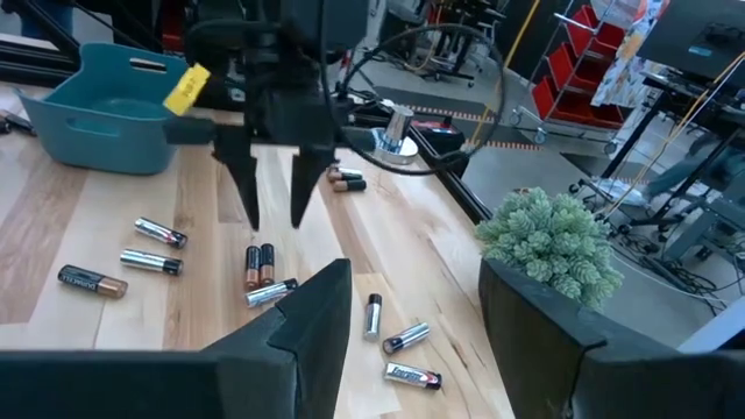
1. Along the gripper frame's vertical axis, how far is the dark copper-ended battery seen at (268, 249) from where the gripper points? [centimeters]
11.7 cm down
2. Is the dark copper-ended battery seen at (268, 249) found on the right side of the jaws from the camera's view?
no
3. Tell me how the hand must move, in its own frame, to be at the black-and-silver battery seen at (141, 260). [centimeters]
22.3 cm left; 10.2 cm down; 20.0 cm forward
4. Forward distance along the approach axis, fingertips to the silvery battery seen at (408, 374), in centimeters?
~15.3 cm
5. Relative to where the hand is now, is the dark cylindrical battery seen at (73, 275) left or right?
left
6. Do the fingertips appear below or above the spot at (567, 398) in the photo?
above
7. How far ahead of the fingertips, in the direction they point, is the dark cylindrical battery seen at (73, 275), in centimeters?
~16.4 cm
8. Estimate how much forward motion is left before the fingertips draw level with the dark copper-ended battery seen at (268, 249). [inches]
~9.9 in
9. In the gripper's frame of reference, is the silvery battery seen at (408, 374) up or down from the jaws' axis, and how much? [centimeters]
18.5 cm down
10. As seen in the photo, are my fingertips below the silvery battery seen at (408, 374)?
no
